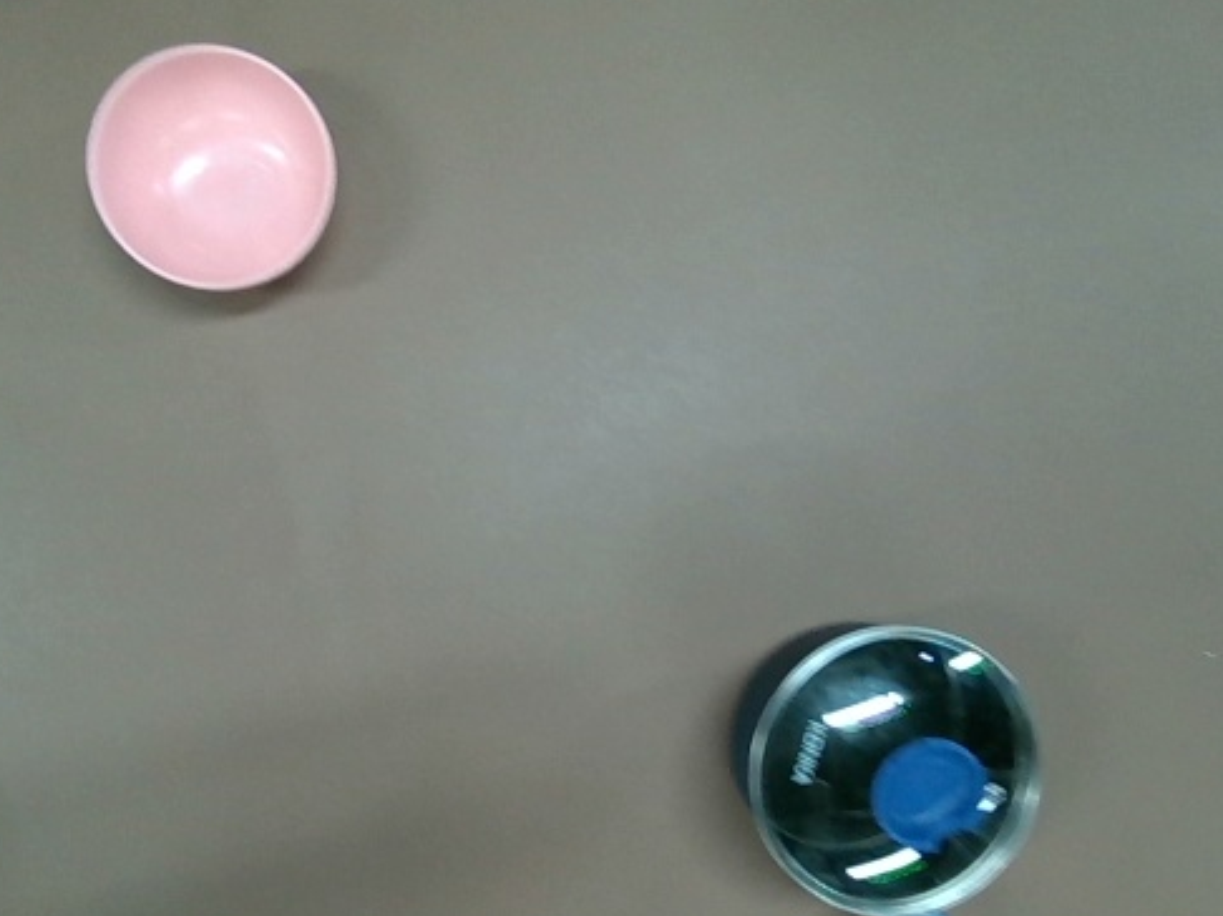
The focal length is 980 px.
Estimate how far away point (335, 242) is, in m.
0.616
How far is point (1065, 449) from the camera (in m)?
0.650
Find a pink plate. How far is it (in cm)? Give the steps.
Location: (210, 159)
Opposite edges: (86, 167), (335, 167)
Apparent size = 335 - 86 = 249 px
Real size ≈ 14.8 cm
Depth = focal length * real size / apparent size = 980 * 14.8 / 249 = 58.2 cm
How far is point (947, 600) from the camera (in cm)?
65.3
